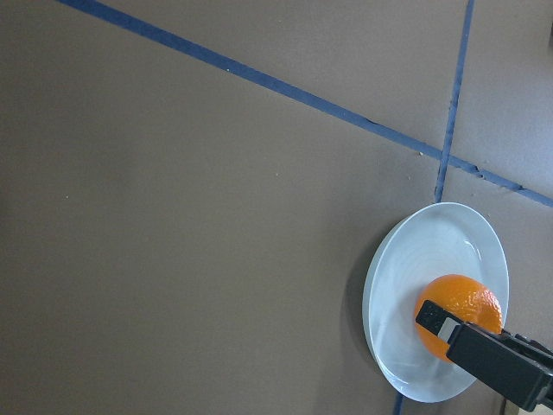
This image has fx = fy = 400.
Camera-to-spot at [154, 184] range, in millimeters? Answer in a sentence.
The camera is 273 mm from the spot at [154, 184].
Tell me the distance from the camera to the spot at [104, 320]. (Unit: millimeters) Tell me briefly.
Roughly 261 mm.
So how far away from us is the spot at [543, 370] in this picture, in millimeters? Tell me briefly.
Maybe 263 mm.
need distance the spot at [380, 231] to the spot at [104, 320]
(Unit: millimeters) Tell me briefly.
Estimated: 236 mm.
what is distance of the spot at [239, 335] to the camera
(Unit: millimeters) Tell me briefly.
304 mm from the camera.
